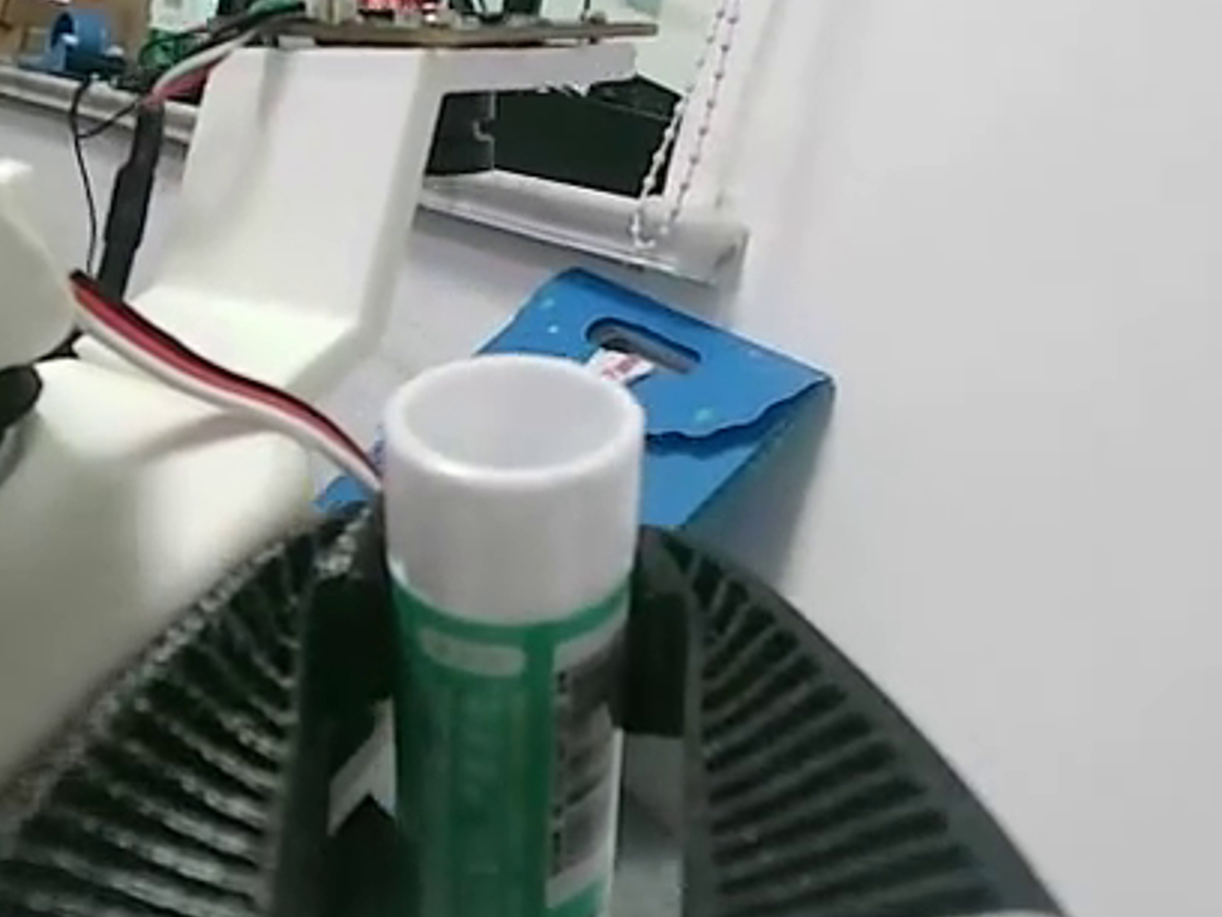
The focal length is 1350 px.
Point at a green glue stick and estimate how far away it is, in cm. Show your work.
Location: (501, 768)
Opposite edges: (399, 678), (618, 678)
Span in pixels = 618 − 399 = 219 px
Actual span ≈ 1.9 cm
Distance = focal length × actual span ÷ span in pixels = 1350 × 1.9 ÷ 219 = 11.7 cm
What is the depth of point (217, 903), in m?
0.080
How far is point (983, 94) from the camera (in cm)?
57.8
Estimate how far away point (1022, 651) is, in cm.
49.5
